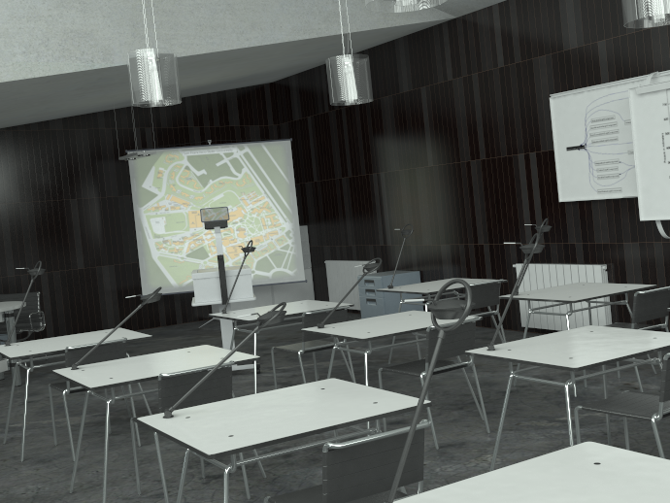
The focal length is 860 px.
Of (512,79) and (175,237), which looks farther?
(175,237)

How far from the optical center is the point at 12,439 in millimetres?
5895

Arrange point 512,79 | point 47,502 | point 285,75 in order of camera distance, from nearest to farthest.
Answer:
point 47,502
point 512,79
point 285,75

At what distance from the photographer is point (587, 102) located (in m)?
7.55

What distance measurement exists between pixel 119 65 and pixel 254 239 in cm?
403

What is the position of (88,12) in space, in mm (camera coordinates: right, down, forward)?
(-1978, -1923, 6844)

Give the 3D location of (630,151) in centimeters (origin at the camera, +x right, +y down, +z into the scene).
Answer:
(248, -84, 723)

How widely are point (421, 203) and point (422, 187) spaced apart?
18 centimetres

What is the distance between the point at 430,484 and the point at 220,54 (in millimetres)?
4749

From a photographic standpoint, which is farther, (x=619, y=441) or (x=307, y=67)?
(x=307, y=67)

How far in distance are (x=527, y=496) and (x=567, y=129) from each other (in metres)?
6.10

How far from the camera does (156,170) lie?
1050 centimetres

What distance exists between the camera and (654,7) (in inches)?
174

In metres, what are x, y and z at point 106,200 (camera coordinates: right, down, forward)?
(-2.92, -0.65, 10.96)

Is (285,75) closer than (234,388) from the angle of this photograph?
No

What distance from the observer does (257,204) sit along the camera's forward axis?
10.7 m

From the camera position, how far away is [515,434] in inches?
198

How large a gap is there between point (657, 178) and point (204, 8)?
4.03 meters

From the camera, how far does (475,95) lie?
8.80 m

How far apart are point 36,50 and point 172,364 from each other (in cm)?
337

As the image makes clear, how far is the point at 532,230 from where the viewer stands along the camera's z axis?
328 inches

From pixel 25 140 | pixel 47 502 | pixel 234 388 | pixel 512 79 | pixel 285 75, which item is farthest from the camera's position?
pixel 285 75

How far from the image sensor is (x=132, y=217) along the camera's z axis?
36.6ft
